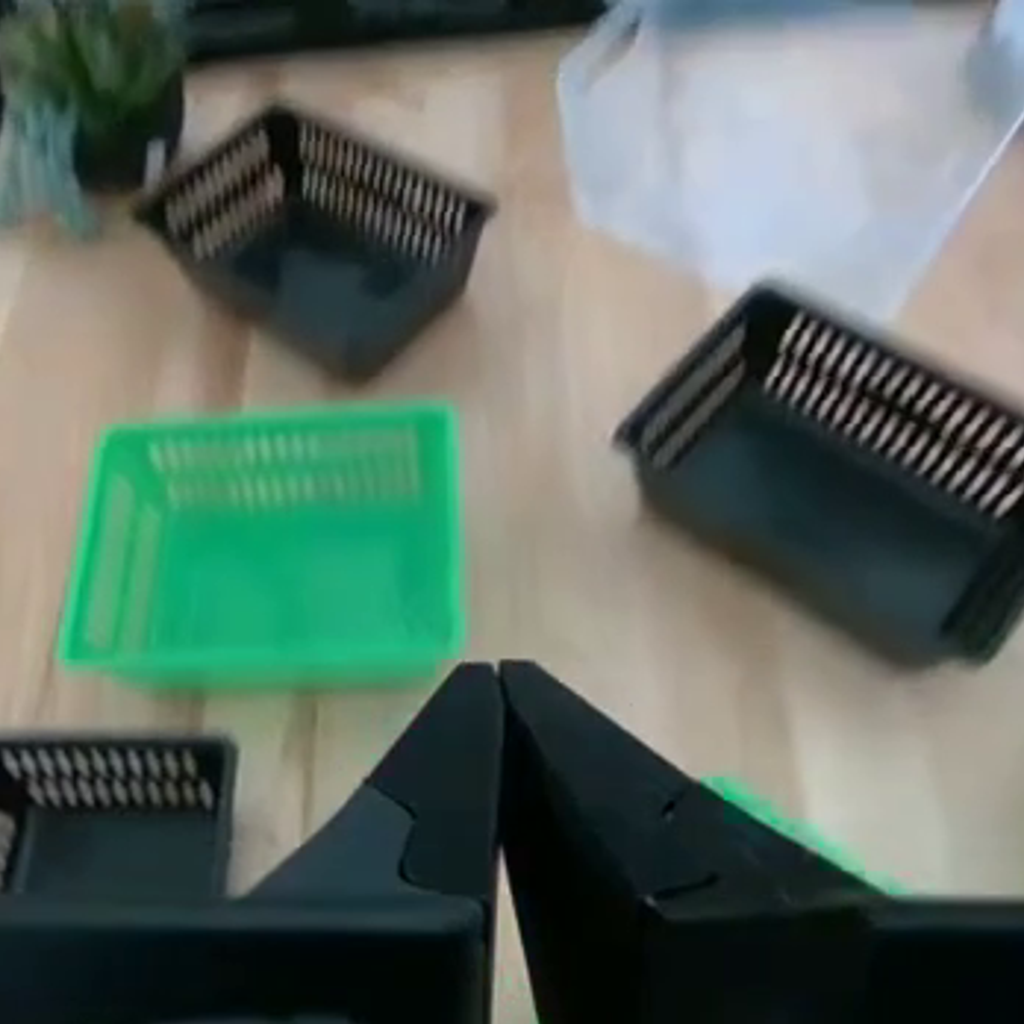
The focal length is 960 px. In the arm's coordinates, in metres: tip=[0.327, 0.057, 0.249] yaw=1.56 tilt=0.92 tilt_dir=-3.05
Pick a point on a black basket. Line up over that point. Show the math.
Black basket: pixel (837, 460)
Spot straight below the gripper: (531, 978)
Error right in the picture ≈ 0.148 m
Error up in the picture ≈ 0.206 m
Picture right, in the arm's axes = (cos(yaw), sin(yaw)) = (cos(1.56), sin(1.56)) = (0.011, 1.000)
Picture up, in the arm's axes = (-sin(yaw), cos(yaw)) = (-1.000, 0.011)
Move = error right × picture right + error up × picture up = 0.148 × (0.011, 1.000) + 0.206 × (-1.000, 0.011) = (-0.204, 0.150) m
Target = tip + move = (0.327, 0.057) + (-0.204, 0.150) = (0.123, 0.207) m
Length of the move = √((-0.204)² + 0.150²) = 0.253 m
Already lined up (within 0.02 m)? 0.253 ≥ 0.02, so no
